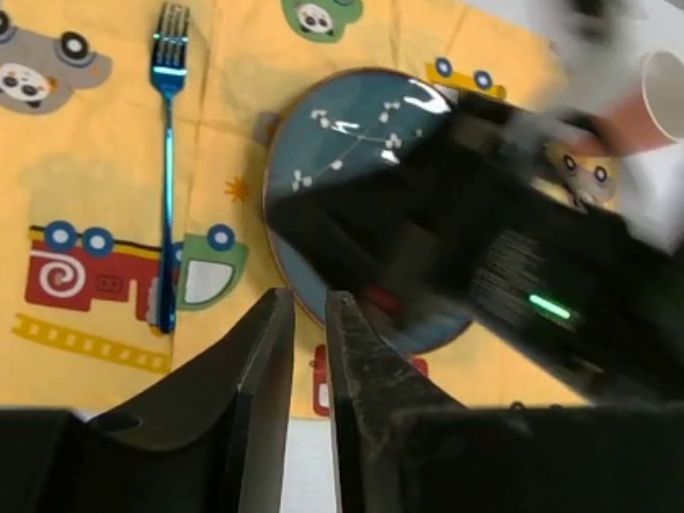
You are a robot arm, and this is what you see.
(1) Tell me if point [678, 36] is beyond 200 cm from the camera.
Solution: no
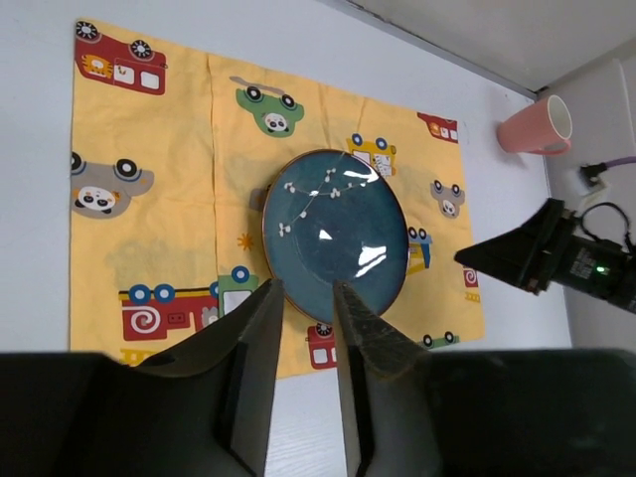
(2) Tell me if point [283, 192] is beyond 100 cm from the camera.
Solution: no
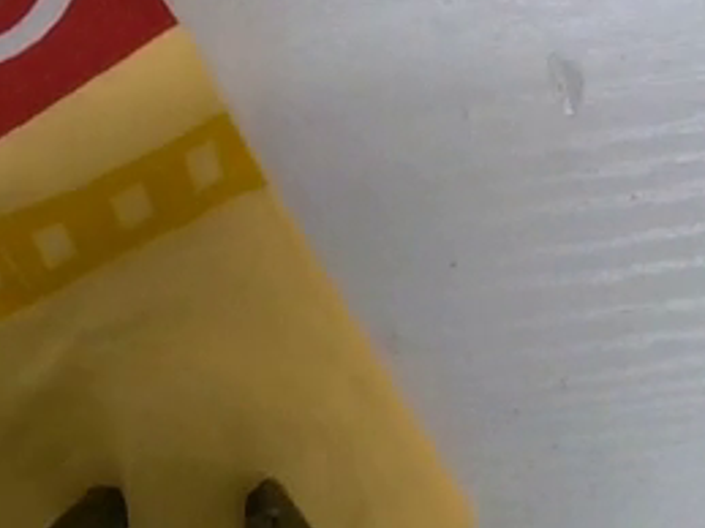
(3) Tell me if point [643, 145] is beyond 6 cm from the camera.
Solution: yes
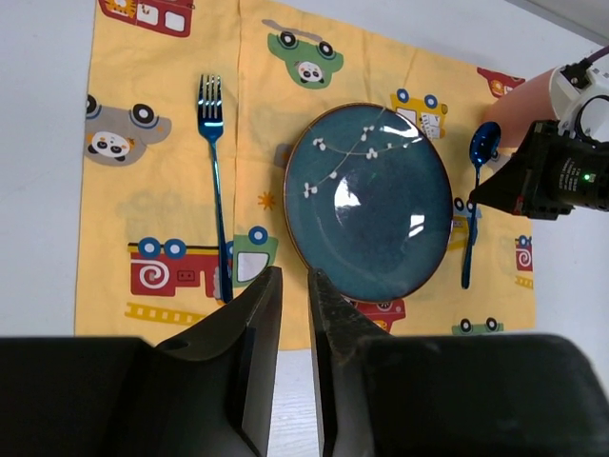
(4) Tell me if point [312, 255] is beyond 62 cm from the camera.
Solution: no
